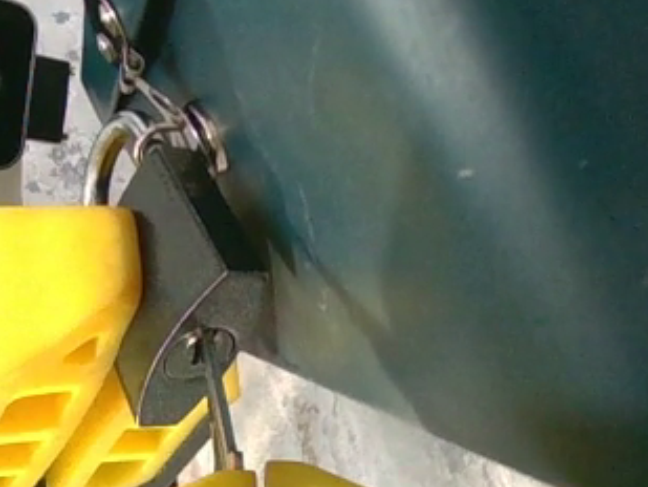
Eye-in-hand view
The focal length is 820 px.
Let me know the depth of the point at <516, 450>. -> 7.1 cm
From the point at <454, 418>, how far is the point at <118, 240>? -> 5.9 cm
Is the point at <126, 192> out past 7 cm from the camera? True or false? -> true
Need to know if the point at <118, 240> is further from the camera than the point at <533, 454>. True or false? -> true
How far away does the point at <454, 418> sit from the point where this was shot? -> 8.1 cm
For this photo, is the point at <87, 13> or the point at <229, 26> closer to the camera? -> the point at <229, 26>
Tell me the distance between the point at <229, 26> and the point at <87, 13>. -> 5.2 cm
